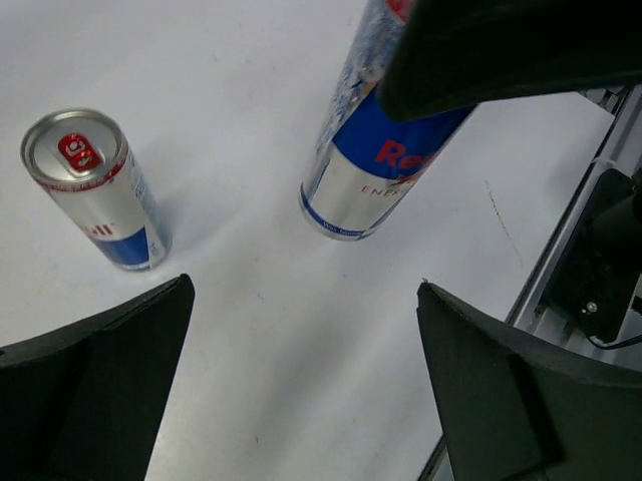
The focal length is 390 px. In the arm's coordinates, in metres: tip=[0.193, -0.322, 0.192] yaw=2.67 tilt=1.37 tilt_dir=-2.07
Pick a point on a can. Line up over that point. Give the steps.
Can: at (76, 154)
Going straight down, the gripper lands at: (277, 369)
Offset right in the image ≈ -0.122 m
Offset up in the image ≈ 0.085 m
Image right, in the arm's axes = (cos(yaw), sin(yaw)) = (cos(2.67), sin(2.67)) = (-0.891, 0.454)
Image up, in the arm's axes = (-sin(yaw), cos(yaw)) = (-0.454, -0.891)
Move = offset right × image right + offset up × image up = -0.122 × (-0.891, 0.454) + 0.085 × (-0.454, -0.891) = (0.070, -0.131) m
New position = tip + move = (0.193, -0.322) + (0.070, -0.131) = (0.263, -0.453) m
Length of the move = √(0.070² + (-0.131)²) = 0.149 m
Lined up before moving (within 0.02 m)? 0.149 ≥ 0.02, so no
